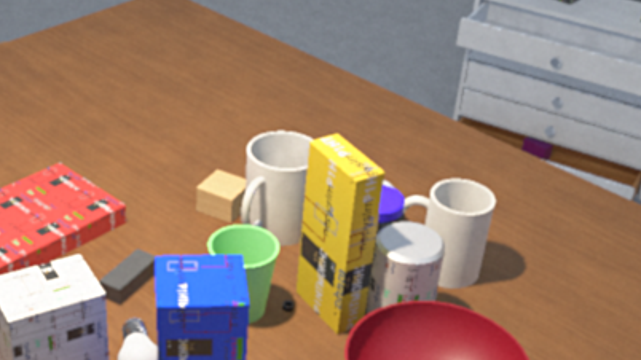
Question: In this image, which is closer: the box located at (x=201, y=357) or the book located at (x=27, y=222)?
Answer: the box

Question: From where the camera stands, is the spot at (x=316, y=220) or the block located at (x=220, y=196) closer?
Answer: the spot at (x=316, y=220)

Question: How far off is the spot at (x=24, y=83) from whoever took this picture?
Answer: 153.3 cm

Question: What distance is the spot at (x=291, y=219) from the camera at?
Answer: 121.7 cm

